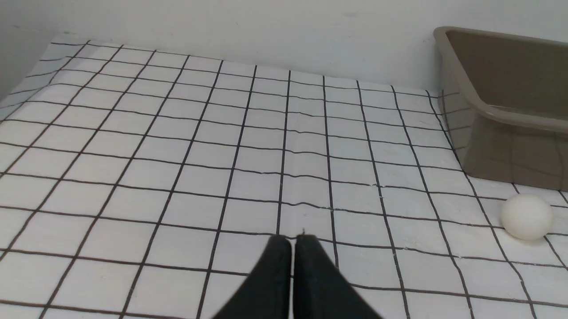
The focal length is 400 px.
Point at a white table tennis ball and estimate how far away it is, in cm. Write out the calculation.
Location: (527, 217)
Edge pixels: (523, 238), (531, 194)
Size in pixels = √((531 - 523)² + (238 - 194)²) = 45 px
True size ≈ 4.0 cm
Distance = focal length · true size / size in pixels = 400 · 4.0 / 45 = 35.6 cm
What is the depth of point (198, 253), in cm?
30.1
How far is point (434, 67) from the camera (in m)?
0.548
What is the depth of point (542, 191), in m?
0.411
